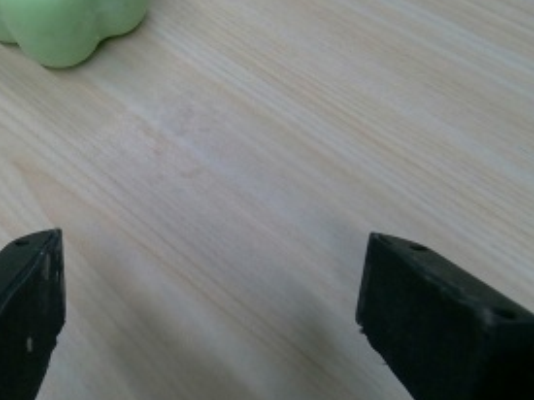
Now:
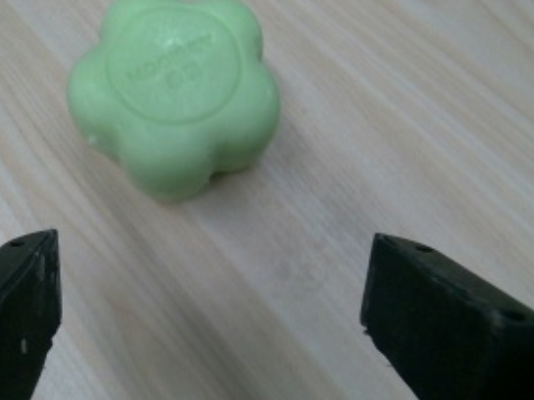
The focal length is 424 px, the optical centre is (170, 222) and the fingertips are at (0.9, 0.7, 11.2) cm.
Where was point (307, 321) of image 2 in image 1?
[219, 150]
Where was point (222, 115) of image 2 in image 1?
out of view
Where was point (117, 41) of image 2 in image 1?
out of view
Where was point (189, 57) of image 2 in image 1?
out of view
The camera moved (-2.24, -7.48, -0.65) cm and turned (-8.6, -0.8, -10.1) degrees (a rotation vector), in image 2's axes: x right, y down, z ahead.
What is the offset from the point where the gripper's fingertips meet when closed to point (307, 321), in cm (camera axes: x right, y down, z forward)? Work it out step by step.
Same point in image 1: (219, 150)
Lens distortion: small
Corrected for the turn = (219, 150) rotated by (8.6, 0.8, 10.1) degrees = (245, 93)
Parallax in y = 93 - 321 = -228 px
Pixels from centre = 93 - 222 = -129 px
Depth = (focal length * move down - pixels from centre * move ahead) / parallax = (424 * (-7.48) - (-129) * (-0.65)) / (-228) = (-3171.52 - 83.85) / (-228) = -3255.37 / (-228) = 14.3 cm
Right of the camera = (x - centre x) * depth / focal length = (307 - 170) * 14.3 / 424 = 4.6 cm
Down from the camera = (y - centre y) * depth / focal length = (321 - 222) * 14.3 / 424 = 3.3 cm
Offset = (right, down, depth) - fingertips = (4.6, 3.3, 14.3) - (0.9, 0.7, 11.2) = (3.7, 2.6, 3.1) cm
Would the fingertips close on that exact spot? no
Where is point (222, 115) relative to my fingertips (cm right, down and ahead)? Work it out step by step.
Same point in image 1: out of view, so can't triangulate
Depth ≈ 11.8 cm
Right of the camera = (x - centre x) * depth / focal length = (222 - 170) * 11.8 / 424 = 1.4 cm
Down from the camera = (y - centre y) * depth / focal length = (115 - 222) * 11.8 / 424 = -3.0 cm
Offset = (right, down, depth) - fingertips = (1.4, -3.0, 11.8) - (0.9, 0.7, 11.2) = (0.5, -3.7, 0.6) cm
Would the fingertips close on that exact spot? no
